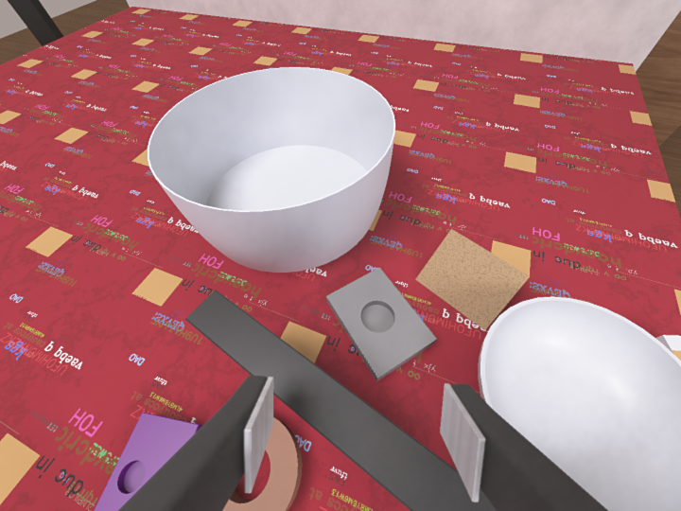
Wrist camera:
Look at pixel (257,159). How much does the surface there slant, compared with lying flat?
1 deg.
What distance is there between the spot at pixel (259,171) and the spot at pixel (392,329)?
26.2 centimeters.
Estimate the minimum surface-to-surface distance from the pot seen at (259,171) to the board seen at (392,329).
3.4 centimeters.
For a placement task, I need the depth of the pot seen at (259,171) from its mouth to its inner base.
9.5 centimeters.
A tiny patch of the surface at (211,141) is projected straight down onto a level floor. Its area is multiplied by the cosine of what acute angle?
85 deg.
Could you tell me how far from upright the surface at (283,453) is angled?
90 deg.
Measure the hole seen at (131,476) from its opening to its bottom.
0.7 centimeters.
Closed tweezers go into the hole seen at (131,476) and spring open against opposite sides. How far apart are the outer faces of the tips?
1.7 centimeters.
